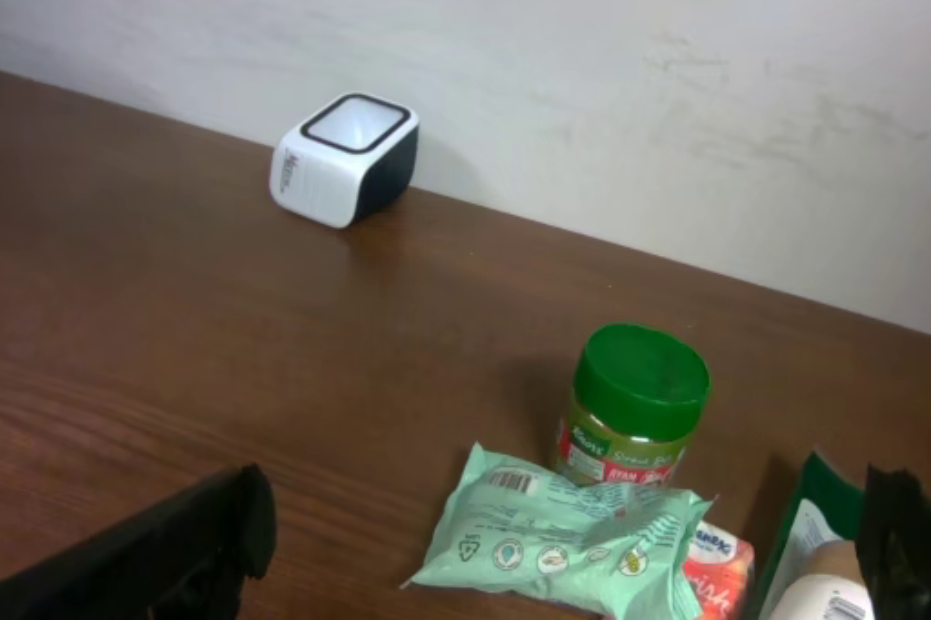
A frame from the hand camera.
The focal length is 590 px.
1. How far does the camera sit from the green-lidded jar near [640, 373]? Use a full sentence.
Looking through the camera, the green-lidded jar near [640, 373] is about 28.3 centimetres away.
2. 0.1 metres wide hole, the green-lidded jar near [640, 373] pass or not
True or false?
true
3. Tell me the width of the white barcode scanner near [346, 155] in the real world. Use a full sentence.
To grasp the white barcode scanner near [346, 155], the gripper must open about 12.0 centimetres.
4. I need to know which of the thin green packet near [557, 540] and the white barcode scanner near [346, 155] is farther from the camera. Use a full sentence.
Comparing how far the thin green packet near [557, 540] and the white barcode scanner near [346, 155] are from the camera, the farther is the white barcode scanner.
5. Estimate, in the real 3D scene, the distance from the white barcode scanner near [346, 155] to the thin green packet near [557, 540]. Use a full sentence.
The vector from the white barcode scanner near [346, 155] to the thin green packet near [557, 540] has a length of 38.3 centimetres.
